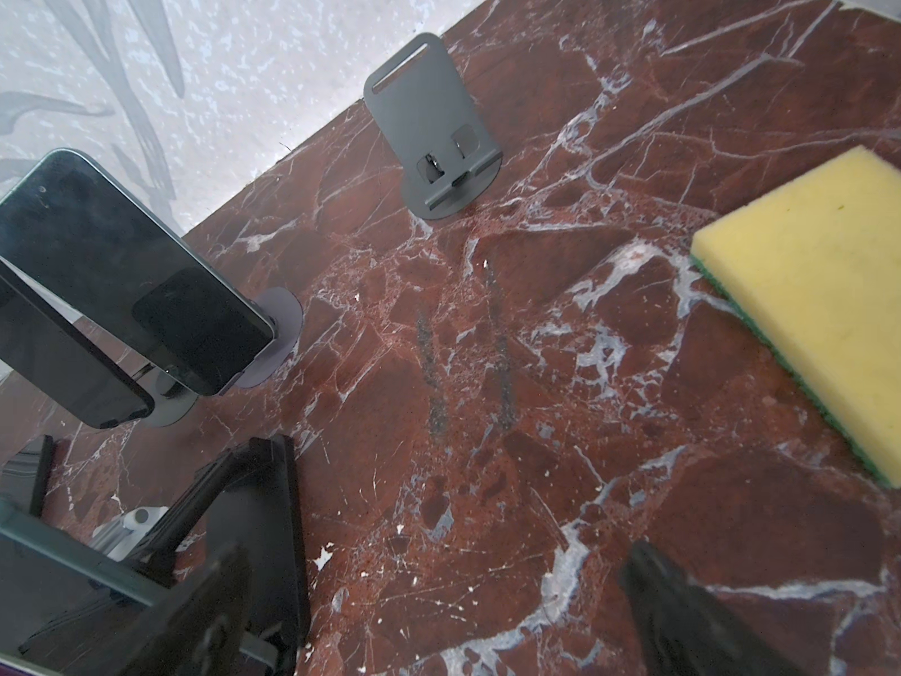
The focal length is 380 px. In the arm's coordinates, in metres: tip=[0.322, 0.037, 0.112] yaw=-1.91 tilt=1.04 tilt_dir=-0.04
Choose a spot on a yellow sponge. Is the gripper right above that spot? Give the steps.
Yellow sponge: at (853, 327)
Where the gripper would land: (529, 561)
Gap right in the picture ≈ 0.136 m
Gap up in the picture ≈ 0.070 m
Picture right, in the arm's axes = (cos(yaw), sin(yaw)) = (cos(-1.91), sin(-1.91)) = (-0.333, -0.943)
Picture up, in the arm's axes = (-sin(yaw), cos(yaw)) = (0.943, -0.333)
Move = gap right · picture right + gap up · picture up = 0.136 · (-0.333, -0.943) + 0.070 · (0.943, -0.333) = (0.021, -0.152) m
Goal = tip + move = (0.322, 0.037) + (0.021, -0.152) = (0.343, -0.115) m
Length of the move = √(0.021² + (-0.152)²) = 0.153 m
Lined up (within 0.02 m)? 0.153 ≥ 0.02, so no
